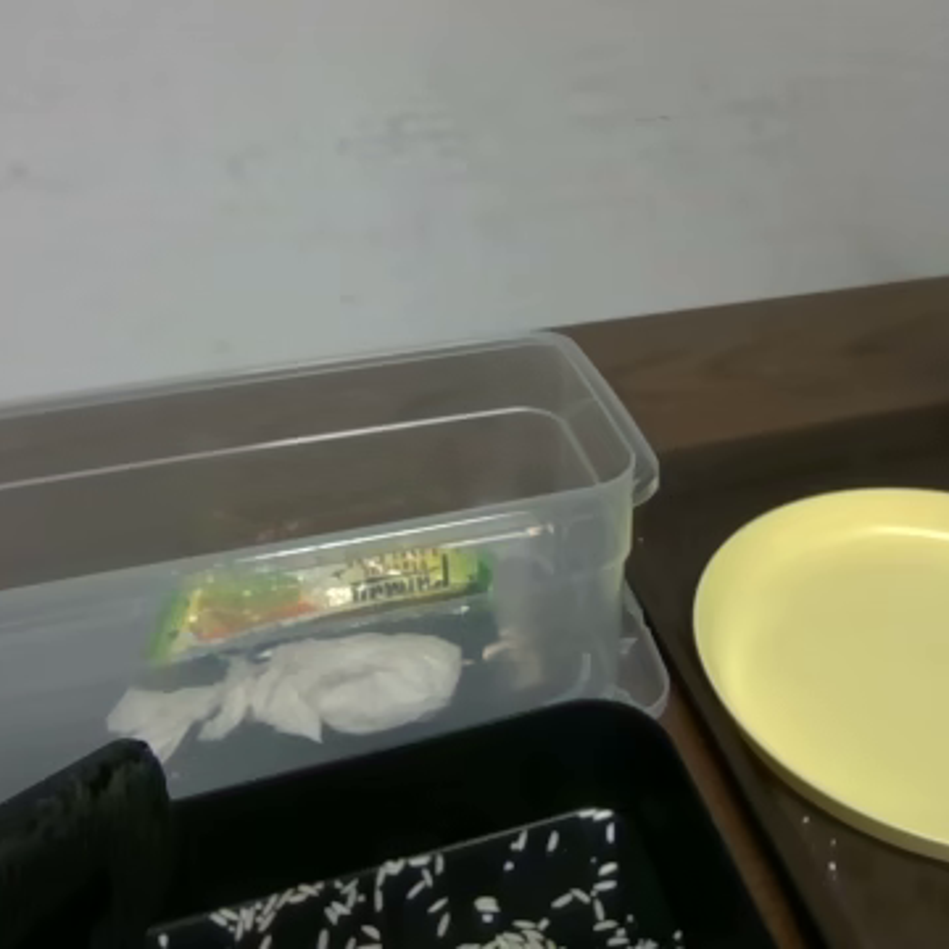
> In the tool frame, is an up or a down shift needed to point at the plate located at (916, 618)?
Down.
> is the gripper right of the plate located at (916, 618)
No.
